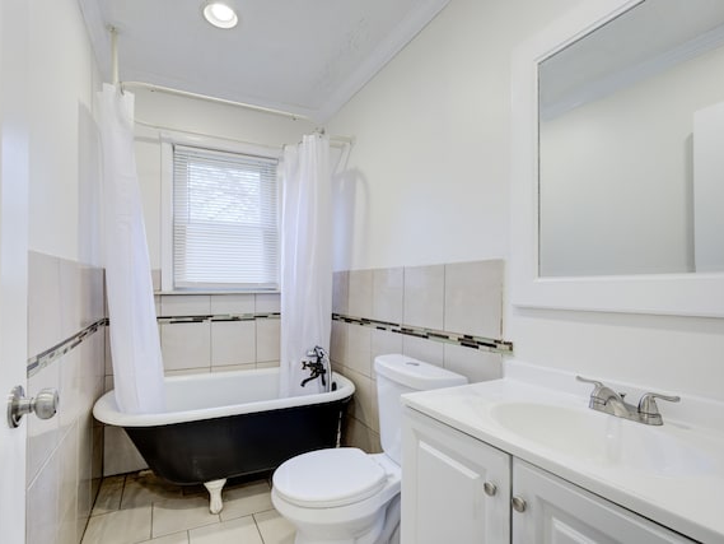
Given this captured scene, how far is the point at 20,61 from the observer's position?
26.4 inches

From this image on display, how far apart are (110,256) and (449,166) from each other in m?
1.68

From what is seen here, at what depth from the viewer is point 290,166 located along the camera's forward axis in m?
2.44

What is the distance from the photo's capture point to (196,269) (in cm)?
253

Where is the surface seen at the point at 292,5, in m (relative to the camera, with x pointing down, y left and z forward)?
(-1.27, 0.34, 1.75)

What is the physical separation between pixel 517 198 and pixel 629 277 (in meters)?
0.44

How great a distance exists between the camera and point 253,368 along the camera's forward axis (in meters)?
2.63

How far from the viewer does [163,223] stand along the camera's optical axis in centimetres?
241

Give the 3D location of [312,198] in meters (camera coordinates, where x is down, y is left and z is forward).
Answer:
(-0.47, 0.32, 2.34)

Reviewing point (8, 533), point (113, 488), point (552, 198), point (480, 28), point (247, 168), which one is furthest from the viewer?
point (247, 168)

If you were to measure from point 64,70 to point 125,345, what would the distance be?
4.04 feet

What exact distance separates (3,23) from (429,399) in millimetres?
1239

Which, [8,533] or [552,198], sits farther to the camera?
[552,198]

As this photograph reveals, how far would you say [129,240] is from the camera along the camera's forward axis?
71.1 inches

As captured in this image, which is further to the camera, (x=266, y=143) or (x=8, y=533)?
(x=266, y=143)

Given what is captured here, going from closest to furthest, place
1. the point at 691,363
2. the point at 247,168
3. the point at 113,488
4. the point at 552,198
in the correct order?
the point at 691,363 → the point at 552,198 → the point at 113,488 → the point at 247,168

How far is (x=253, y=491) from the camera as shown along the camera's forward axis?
210 cm

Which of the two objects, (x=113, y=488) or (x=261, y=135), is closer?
(x=113, y=488)

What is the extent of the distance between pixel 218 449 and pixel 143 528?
1.63 feet

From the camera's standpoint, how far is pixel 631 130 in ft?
3.67

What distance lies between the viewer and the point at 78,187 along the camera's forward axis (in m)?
1.59

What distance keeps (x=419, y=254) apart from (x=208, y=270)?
1.55 meters

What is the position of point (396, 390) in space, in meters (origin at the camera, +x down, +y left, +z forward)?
(0.51, -0.15, 1.59)
